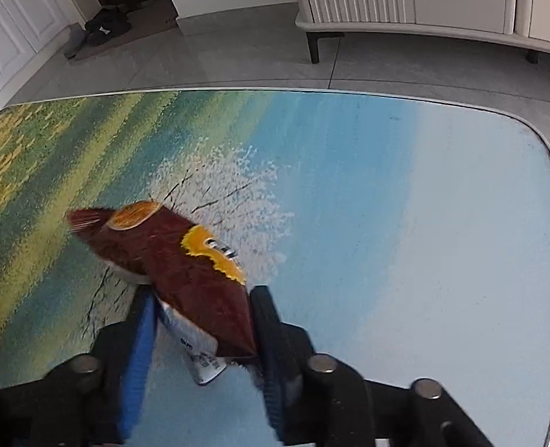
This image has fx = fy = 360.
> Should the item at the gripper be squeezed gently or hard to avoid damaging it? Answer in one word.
Gently
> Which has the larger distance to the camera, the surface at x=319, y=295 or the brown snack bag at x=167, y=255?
The surface at x=319, y=295
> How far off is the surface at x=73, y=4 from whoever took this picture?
170.7cm
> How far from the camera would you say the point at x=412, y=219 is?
15.1cm
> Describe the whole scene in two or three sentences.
Two dark gripper fingers reach in from the bottom of the view, with a shiny brown packet between them. Beneath is a surface with a printed picture in blue, white, green and yellow, including a pale tree. Behind it are a grey tiled floor, a light-coloured cabinet on dark legs, and some dark items on the floor at the upper left.
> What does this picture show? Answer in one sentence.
A black two-fingered gripper is at a brown packet with orange-yellow markings, above a surface printed with a colourful landscape.
